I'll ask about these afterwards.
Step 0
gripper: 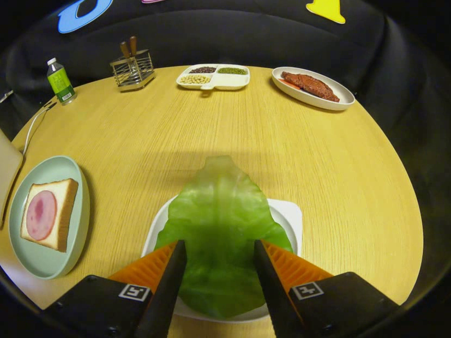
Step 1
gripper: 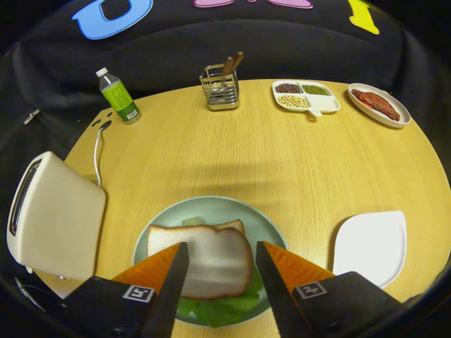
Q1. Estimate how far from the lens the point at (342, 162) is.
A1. 266 millimeters.

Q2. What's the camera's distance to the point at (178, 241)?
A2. 198 millimeters.

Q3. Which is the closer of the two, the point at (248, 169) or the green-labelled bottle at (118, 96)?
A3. The point at (248, 169).

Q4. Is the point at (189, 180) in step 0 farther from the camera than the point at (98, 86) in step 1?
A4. No.

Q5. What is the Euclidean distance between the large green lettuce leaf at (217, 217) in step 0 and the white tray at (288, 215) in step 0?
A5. 73 millimeters.

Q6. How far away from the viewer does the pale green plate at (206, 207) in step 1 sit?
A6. 241 millimeters.

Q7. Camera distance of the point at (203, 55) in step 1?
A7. 474 millimeters.

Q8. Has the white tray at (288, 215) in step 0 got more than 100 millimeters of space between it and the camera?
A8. Yes.

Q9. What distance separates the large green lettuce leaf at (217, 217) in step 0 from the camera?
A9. 145 millimeters.

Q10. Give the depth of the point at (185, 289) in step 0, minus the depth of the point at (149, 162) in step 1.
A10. -236 millimeters.

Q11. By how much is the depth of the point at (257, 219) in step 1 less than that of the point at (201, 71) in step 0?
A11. 177 millimeters.

